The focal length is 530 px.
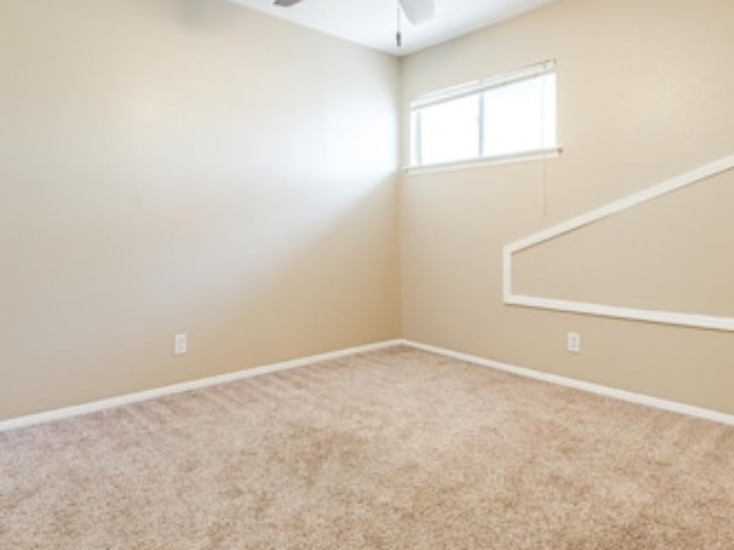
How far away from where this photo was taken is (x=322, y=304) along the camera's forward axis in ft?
13.5

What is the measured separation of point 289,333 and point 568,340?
188 centimetres

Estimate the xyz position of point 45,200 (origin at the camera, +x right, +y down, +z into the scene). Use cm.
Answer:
(-174, -40, 261)

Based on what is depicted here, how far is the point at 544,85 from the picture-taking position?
3.70m

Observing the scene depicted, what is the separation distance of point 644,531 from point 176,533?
5.20 feet

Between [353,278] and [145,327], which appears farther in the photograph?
[353,278]

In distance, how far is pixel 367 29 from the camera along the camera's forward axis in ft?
12.8

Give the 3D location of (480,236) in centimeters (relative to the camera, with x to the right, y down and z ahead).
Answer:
(80, -32, 406)

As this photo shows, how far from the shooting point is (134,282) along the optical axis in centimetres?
302

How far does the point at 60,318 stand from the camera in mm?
2726

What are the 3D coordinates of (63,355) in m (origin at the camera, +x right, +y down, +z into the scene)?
(-1.68, 0.43, 2.75)

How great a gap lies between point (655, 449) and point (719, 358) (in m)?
0.75

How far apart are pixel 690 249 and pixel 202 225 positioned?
284cm

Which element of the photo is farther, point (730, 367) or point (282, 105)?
point (282, 105)

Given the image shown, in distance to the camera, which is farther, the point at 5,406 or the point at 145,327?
the point at 145,327

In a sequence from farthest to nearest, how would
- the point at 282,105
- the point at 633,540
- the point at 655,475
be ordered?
the point at 282,105 → the point at 655,475 → the point at 633,540

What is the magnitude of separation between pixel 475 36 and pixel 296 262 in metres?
2.18

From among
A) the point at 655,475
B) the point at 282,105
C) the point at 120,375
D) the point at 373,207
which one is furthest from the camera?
the point at 373,207

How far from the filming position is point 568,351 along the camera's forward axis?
3669 millimetres

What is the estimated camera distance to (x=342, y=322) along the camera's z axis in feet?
14.0

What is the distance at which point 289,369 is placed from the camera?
3854mm

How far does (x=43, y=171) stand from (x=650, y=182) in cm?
342

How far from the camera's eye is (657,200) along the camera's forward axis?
3.23m
